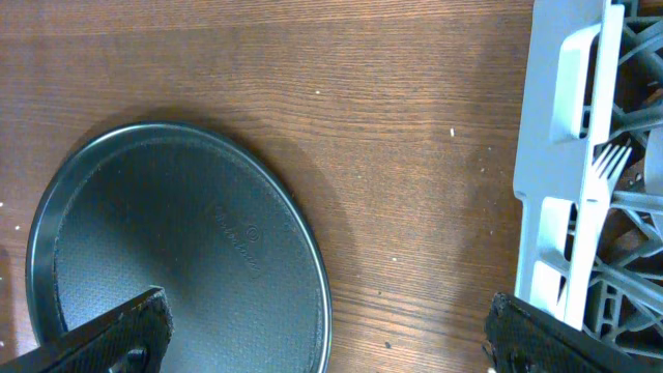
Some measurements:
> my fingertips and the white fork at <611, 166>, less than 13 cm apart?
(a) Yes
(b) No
(b) No
